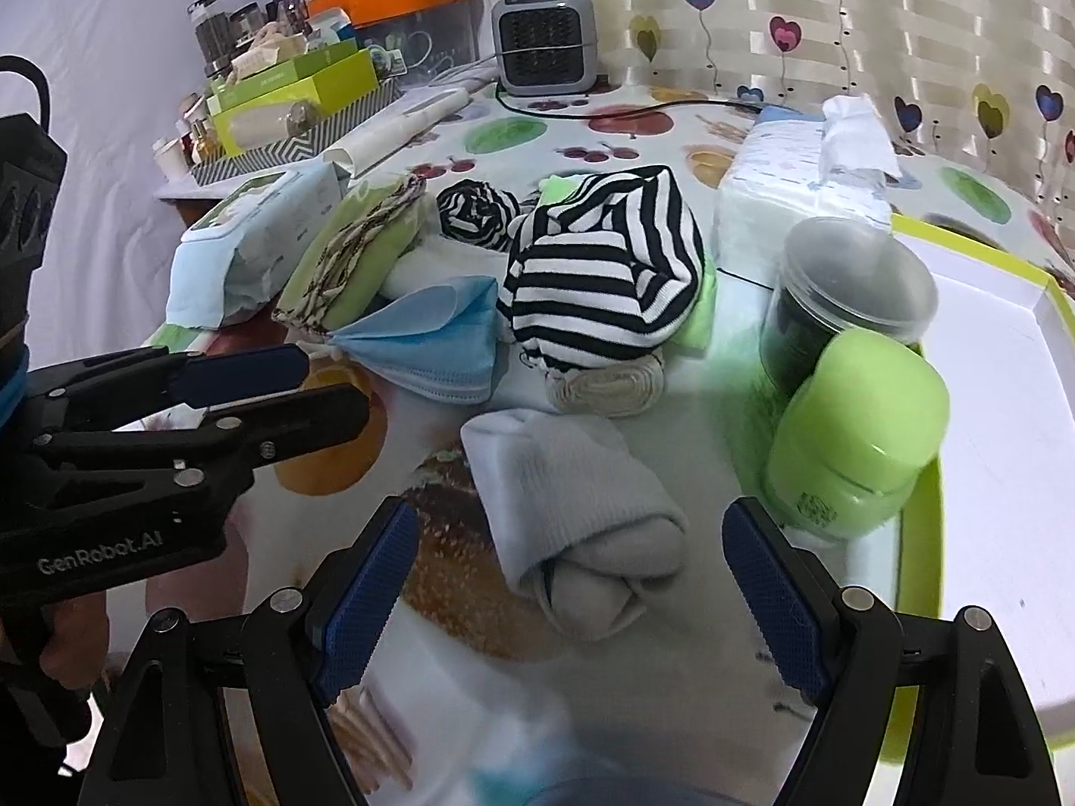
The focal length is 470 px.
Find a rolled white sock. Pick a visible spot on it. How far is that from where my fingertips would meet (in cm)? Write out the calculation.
Where the fingertips would meet: pixel (570, 510), depth ≈ 12.9 cm
Rolled white sock: pixel (581, 518), depth ≈ 12.1 cm
Forward = object depth − fingertip depth = 12.1 − 12.9 = -0.8 cm
Right of the fingertips ≈ 0.3 cm
Down from the fingertips ≈ 0.0 cm
Straight-line distance = √(forward² + right² + down²) = √((-0.8)² + 0.3² + 0.0²) = 0.9 cm
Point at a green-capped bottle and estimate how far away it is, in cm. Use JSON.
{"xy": [849, 441], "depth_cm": 11.2}
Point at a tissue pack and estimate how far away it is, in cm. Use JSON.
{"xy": [805, 177], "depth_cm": 18.3}
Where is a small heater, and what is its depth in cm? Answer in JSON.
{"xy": [543, 44], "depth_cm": 42.9}
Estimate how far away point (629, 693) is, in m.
0.125
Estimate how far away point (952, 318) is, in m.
0.205
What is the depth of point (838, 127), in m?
0.197
